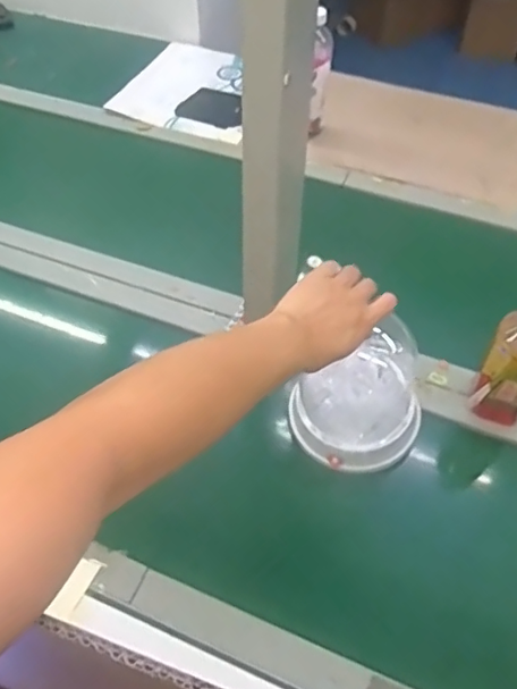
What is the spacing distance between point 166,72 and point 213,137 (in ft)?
0.746

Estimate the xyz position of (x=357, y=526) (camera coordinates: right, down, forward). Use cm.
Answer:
(12.6, 23.0, 84.0)

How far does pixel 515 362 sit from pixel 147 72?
36.78 inches

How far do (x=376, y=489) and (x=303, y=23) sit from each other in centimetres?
57.7

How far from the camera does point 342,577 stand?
81.7 centimetres

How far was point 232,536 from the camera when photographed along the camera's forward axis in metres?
0.835

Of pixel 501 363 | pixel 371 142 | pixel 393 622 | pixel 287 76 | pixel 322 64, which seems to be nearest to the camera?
pixel 287 76

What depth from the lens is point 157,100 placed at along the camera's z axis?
1.276 m

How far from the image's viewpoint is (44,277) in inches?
37.57

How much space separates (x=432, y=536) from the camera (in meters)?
0.834

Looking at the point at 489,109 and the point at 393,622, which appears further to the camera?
the point at 489,109

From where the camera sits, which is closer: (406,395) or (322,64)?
(406,395)

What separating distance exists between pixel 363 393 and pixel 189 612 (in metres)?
0.301

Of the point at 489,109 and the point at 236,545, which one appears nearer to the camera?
the point at 236,545

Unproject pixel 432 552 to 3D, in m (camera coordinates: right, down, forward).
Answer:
(0.216, 0.256, 0.824)

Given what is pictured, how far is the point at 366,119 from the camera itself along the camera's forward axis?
1160 millimetres

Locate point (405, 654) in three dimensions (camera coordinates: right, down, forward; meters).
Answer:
(0.169, 0.356, 0.773)

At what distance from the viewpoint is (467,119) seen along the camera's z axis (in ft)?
3.984

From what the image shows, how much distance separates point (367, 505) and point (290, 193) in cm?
42.3

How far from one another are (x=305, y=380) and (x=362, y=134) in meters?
0.589

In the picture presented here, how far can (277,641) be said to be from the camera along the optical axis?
0.660 metres

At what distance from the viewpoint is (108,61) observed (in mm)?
1310

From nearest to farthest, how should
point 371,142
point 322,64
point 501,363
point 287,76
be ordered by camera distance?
point 287,76
point 501,363
point 322,64
point 371,142
